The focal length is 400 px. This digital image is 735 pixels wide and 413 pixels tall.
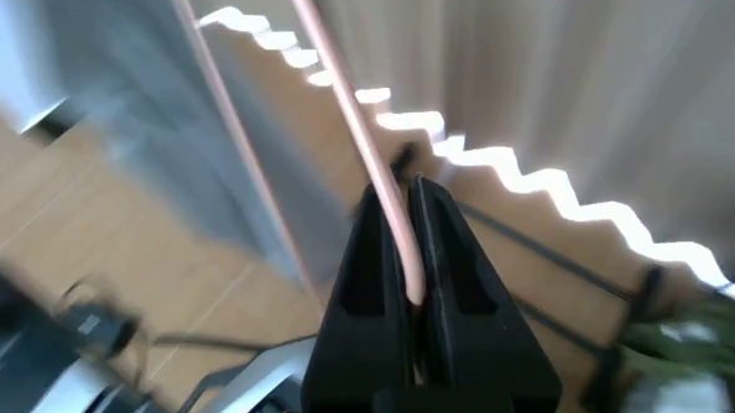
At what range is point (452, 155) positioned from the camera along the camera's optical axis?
118.5 cm

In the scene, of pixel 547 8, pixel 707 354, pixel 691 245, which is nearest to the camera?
pixel 707 354

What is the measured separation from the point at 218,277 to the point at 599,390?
1014 mm

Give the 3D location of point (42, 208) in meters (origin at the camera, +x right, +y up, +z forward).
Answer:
(-1.156, -0.006, 1.433)

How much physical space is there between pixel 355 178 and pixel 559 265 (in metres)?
0.609

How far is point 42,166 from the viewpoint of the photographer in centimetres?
151.5

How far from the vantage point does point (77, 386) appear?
0.381 m

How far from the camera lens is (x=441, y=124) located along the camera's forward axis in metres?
1.167

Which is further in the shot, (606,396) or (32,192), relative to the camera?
(32,192)

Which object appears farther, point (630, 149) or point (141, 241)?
point (141, 241)

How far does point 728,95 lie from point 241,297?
1161 millimetres

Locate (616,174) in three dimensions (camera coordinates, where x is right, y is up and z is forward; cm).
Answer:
(59.4, 7.6, 93.8)

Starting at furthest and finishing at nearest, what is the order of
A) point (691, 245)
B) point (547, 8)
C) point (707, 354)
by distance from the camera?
1. point (691, 245)
2. point (547, 8)
3. point (707, 354)

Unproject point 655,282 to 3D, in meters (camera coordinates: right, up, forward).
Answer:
(0.677, -0.179, 0.922)

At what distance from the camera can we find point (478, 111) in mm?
1014

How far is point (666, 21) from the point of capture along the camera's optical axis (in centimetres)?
60.3

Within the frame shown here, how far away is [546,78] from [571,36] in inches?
4.75

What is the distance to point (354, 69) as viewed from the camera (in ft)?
3.876

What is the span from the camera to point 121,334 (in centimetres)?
113.9

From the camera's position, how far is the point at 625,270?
95.3cm

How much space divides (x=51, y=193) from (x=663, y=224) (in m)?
1.929

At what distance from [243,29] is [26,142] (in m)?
1.026

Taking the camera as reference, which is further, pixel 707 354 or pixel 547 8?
pixel 547 8
